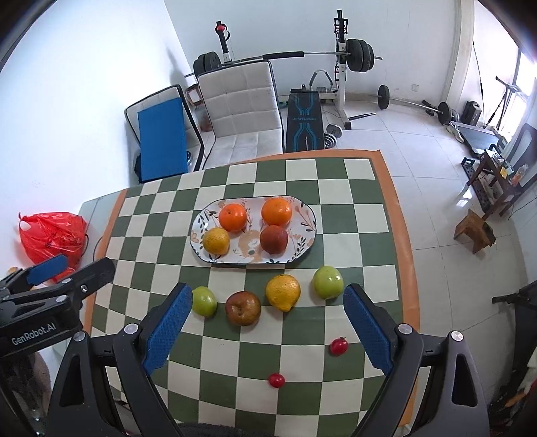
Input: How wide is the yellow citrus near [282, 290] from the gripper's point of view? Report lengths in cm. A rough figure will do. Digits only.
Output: 6
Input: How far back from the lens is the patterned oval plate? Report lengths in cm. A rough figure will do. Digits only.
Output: 44
